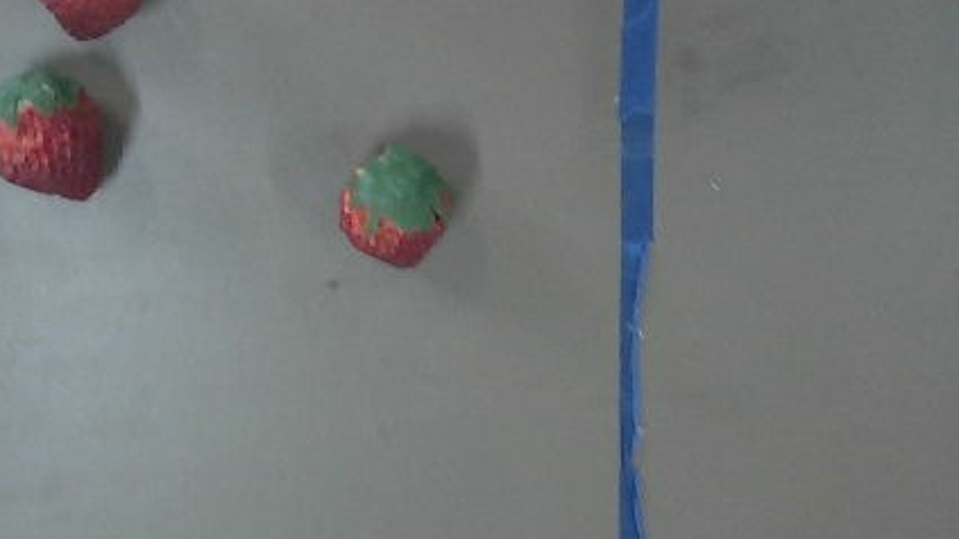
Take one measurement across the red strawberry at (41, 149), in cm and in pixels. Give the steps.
True size ~ 3.2 cm
Edges: (41, 73), (41, 191)
Size in the image = 191 - 73 = 118 px
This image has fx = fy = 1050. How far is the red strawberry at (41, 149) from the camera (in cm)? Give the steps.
Distance = focal length * true size / size in the image = 1050 * 3.2 / 118 = 28.5 cm
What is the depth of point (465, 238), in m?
0.320
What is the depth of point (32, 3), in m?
0.303
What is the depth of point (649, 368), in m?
0.330
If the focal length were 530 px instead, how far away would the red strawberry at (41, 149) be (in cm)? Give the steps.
Distance = focal length * true size / size in the image = 530 * 3.2 / 118 = 14.4 cm
